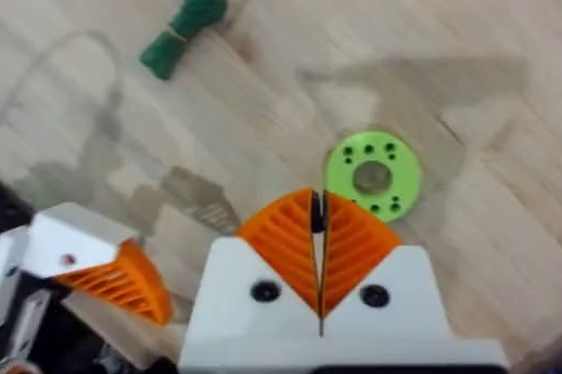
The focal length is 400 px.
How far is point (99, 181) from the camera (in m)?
0.420
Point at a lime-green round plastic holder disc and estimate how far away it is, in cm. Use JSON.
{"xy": [365, 146], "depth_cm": 36.8}
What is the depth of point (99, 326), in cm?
47.1
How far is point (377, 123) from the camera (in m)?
0.374
